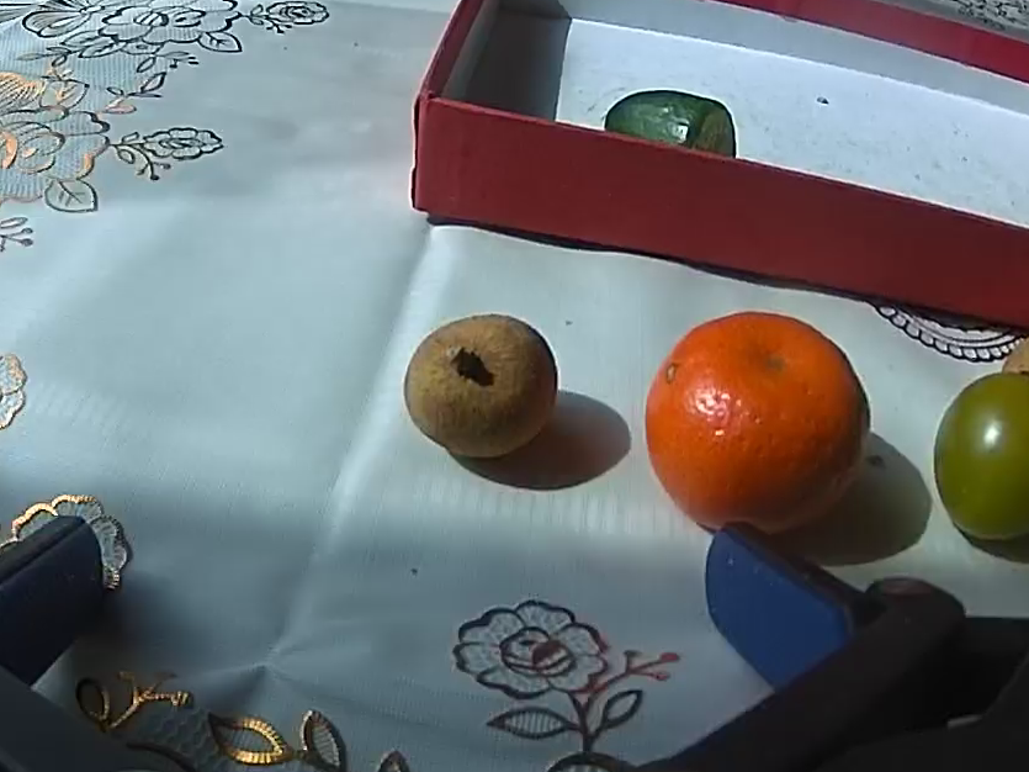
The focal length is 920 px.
Coming at the brown fruit @ (481, 381) from the same side as the green avocado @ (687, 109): is that the left or right in the camera image?
right
From the camera's view, which of right or left makes the statement 'the green avocado lies to the ___ of the brown fruit @ (481, 381)' untrue?
left
If depth is the z coordinate along the optical axis, pointing away from the lens, is the depth of the green avocado higher than that of the brown fruit @ (481, 381)?
yes
